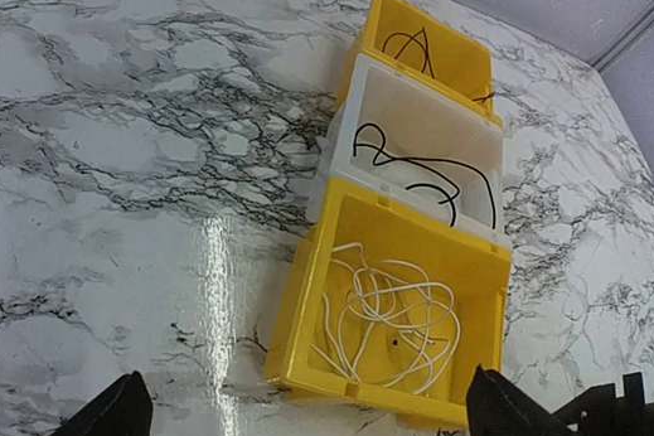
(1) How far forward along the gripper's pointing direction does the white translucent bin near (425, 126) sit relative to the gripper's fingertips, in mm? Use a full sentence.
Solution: The remaining forward travel before the fingers are even with the white translucent bin near (425, 126) is 273 mm.
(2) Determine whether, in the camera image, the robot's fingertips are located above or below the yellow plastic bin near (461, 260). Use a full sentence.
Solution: The robot's fingertips appear below the yellow plastic bin near (461, 260) in the camera image.
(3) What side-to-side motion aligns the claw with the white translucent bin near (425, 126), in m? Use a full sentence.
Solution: Centering the tool tip on the white translucent bin near (425, 126) calls for a sideways translation of 0.099 m to the right.
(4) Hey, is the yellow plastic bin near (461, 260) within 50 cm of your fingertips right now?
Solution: yes
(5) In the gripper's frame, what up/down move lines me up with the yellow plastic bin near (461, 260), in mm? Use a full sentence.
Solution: The gripper's vertical error to the yellow plastic bin near (461, 260), expressed in its own frame, is 76 mm down.
